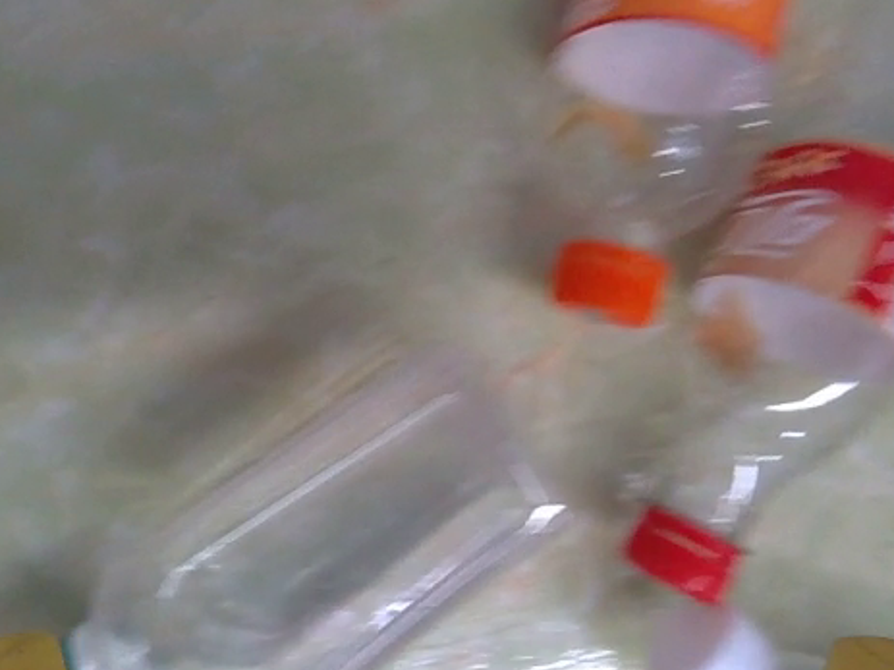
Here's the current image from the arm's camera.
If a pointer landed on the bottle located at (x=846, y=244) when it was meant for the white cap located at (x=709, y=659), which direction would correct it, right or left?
left
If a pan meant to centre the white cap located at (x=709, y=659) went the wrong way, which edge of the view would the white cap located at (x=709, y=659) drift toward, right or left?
right
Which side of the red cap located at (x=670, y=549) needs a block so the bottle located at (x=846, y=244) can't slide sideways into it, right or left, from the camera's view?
right
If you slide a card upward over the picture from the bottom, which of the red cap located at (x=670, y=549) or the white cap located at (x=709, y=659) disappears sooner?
the white cap
